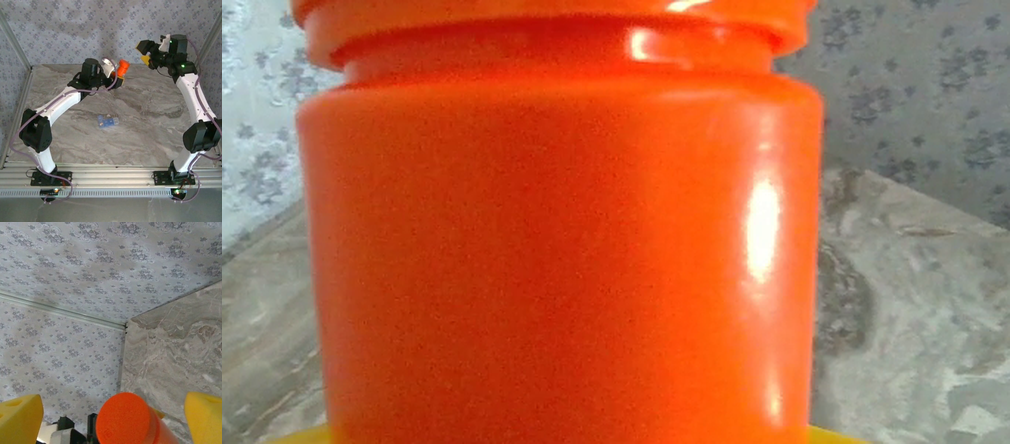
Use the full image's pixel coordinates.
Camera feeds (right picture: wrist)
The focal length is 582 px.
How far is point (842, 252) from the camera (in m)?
0.497
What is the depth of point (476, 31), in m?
0.047
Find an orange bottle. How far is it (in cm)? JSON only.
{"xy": [559, 315], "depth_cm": 4.7}
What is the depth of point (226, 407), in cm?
36.2
